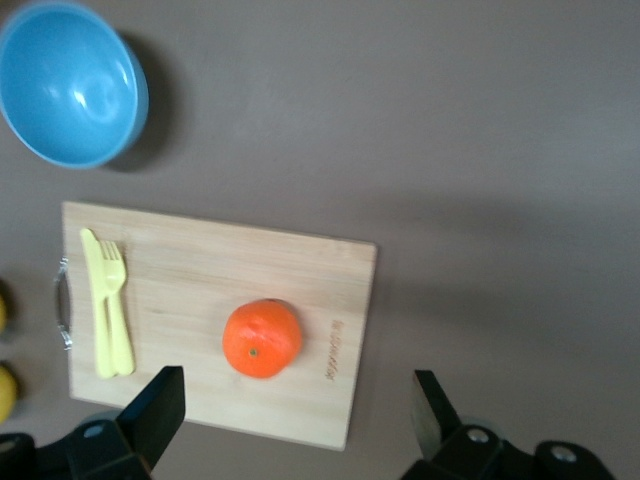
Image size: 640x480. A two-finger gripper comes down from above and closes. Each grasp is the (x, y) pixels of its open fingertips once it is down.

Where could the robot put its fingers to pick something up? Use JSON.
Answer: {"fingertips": [[223, 314], [302, 357]]}

